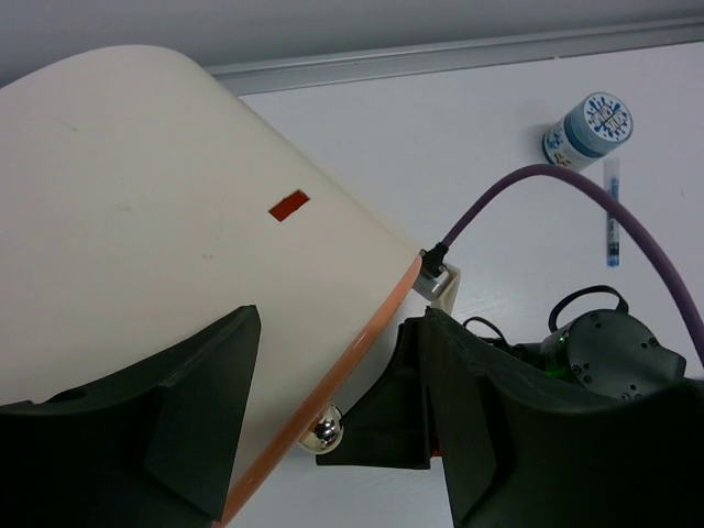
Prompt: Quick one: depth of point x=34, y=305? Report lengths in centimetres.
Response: about 14.6 centimetres

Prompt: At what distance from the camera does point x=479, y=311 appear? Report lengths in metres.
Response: about 0.445 metres

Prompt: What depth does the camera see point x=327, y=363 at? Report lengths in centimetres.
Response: about 15.8 centimetres

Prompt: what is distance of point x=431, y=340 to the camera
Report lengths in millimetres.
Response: about 136 millimetres

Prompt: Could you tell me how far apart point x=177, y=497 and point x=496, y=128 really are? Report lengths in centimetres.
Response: about 51.3 centimetres

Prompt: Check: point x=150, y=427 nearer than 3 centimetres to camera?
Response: nope

